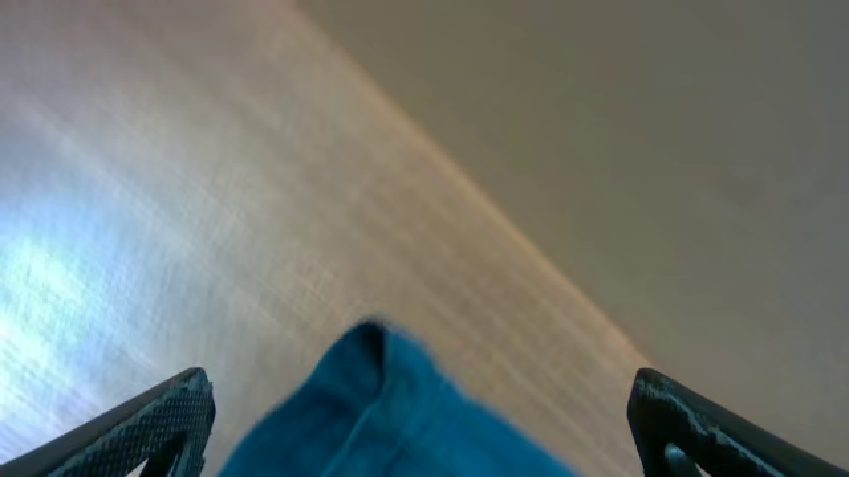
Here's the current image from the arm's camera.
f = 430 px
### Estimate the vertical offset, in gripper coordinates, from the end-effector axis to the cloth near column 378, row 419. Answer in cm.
10.0 cm down.

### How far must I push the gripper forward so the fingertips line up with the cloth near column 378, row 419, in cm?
8.0 cm.

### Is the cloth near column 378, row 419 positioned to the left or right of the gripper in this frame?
Left.

